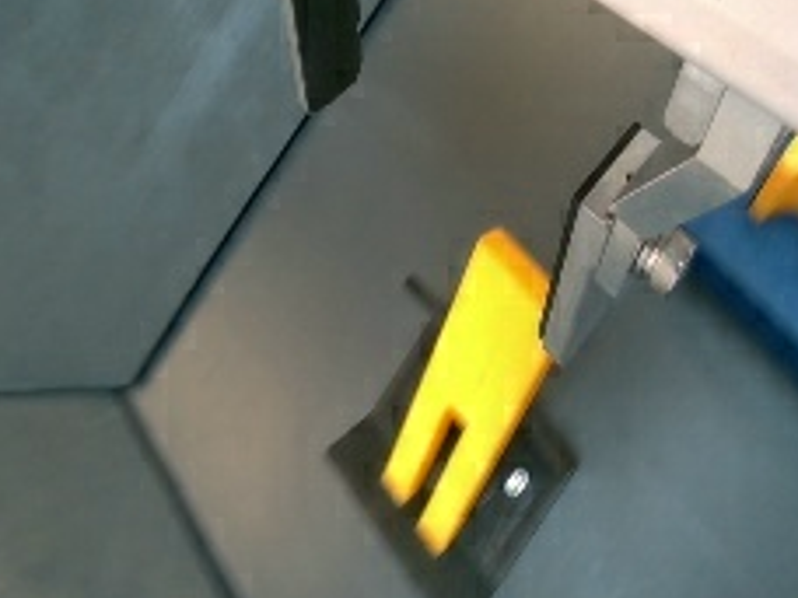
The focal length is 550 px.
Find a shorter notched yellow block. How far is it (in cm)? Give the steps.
Position in the image: (488, 365)
Edge pixels: (420, 536), (531, 261)
Size in pixels = sqrt((531 - 420)^2 + (536 - 261)^2) = 297 px
Real size: about 15.8 cm
Distance = focal length * real size / size in pixels = 550 * 15.8 / 297 = 29.3 cm
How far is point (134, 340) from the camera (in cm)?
44.7
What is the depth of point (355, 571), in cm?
37.6
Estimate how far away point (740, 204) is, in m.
0.289
